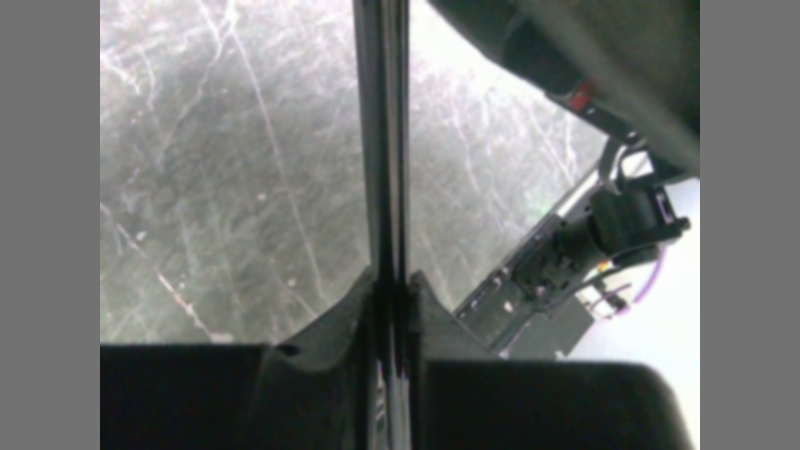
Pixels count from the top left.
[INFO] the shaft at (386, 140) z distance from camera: 82 mm
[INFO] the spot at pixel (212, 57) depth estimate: 460 mm
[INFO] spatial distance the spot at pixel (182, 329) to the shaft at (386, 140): 356 mm
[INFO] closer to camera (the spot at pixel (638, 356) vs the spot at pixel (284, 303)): the spot at pixel (284, 303)
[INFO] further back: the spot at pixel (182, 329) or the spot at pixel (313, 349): the spot at pixel (182, 329)
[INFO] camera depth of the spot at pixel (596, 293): 494 mm
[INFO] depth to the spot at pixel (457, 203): 484 mm
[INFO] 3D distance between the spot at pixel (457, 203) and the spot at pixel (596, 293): 210 mm
